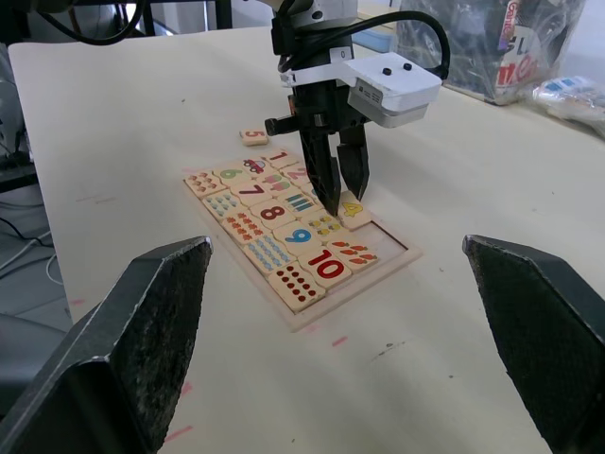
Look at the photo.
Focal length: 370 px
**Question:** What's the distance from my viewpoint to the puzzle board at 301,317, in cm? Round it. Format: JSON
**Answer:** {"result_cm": 24}

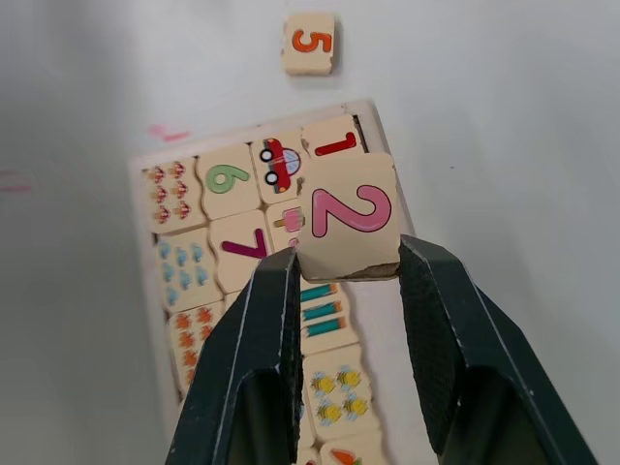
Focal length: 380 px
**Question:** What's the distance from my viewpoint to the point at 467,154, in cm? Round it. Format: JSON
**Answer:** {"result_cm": 18}

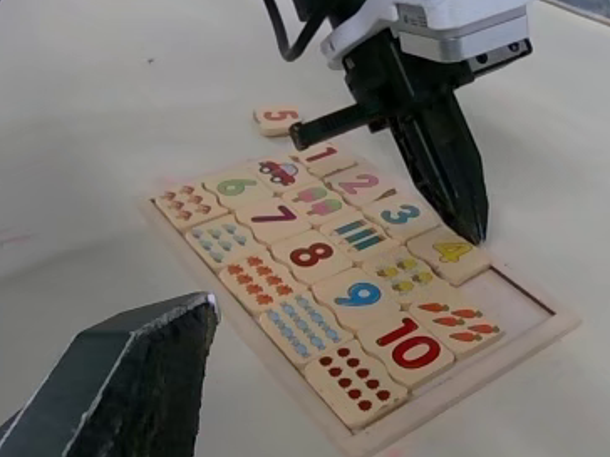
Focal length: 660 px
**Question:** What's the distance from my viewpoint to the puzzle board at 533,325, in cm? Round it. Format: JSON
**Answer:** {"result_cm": 28}

